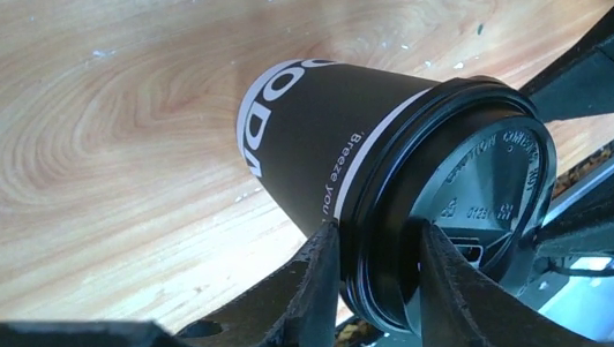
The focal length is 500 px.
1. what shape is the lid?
the lid is round with a raised rim.
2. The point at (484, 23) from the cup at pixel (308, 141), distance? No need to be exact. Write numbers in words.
eighteen centimetres
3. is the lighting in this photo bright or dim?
bright
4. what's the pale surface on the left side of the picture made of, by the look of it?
light wood with visible grain
